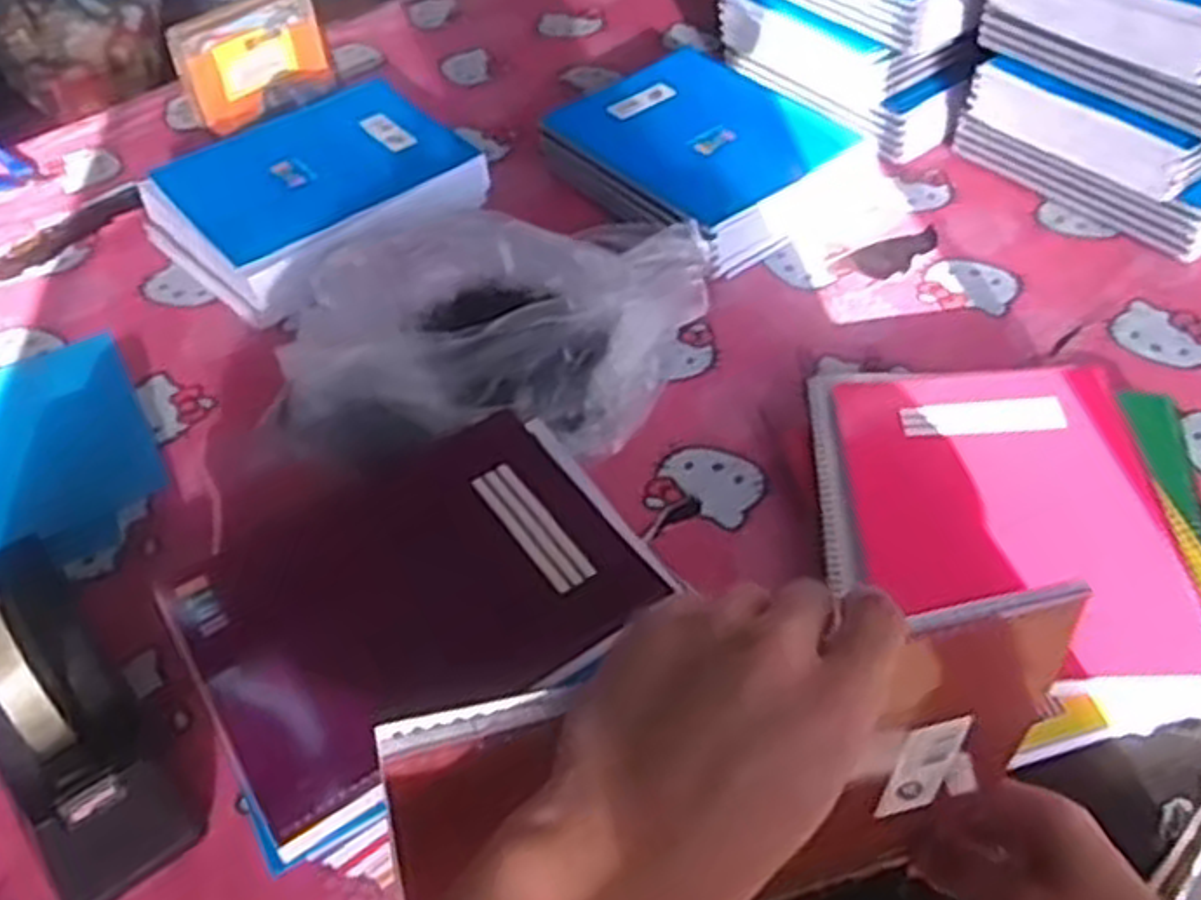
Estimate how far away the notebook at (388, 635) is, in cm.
70.0
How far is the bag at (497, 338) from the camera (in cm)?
90.0
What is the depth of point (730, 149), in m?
1.085
